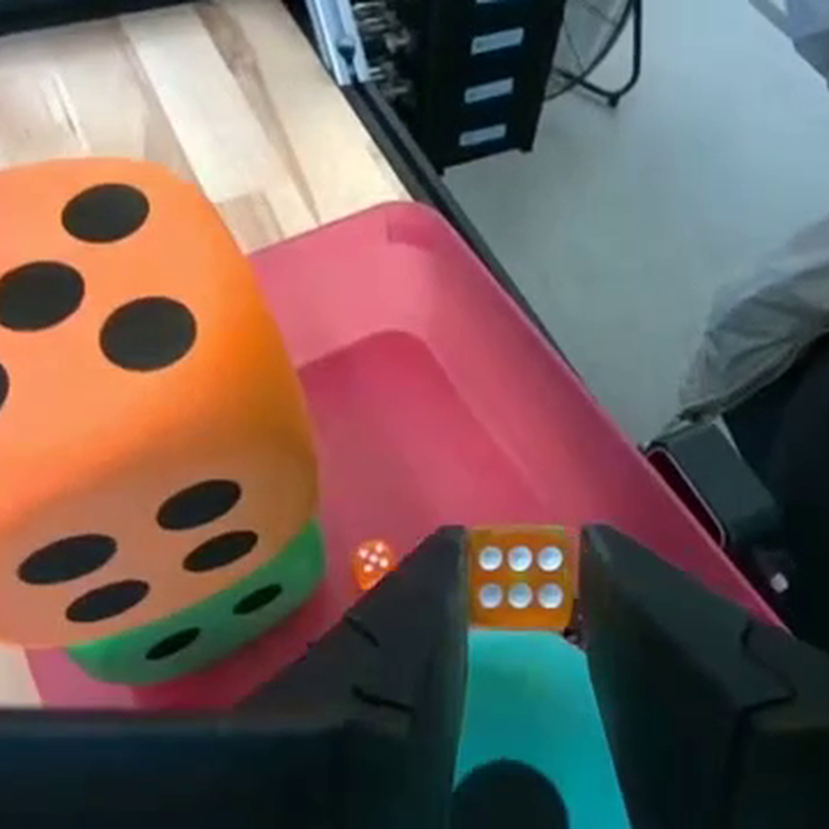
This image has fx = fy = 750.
- To measure how far the green die @ (164, 648) is from the gripper, holding the tape's zero end at the green die @ (164, 648), which way would the tape run as seen from the camera, right or left?
- Right
- To make the centring error on the orange die @ (56, 401) worse, should the camera be rotated right or left?
- Right
- From the camera's view, to which side is the orange die @ (56, 401) displaced from the gripper, right or left?
- Left
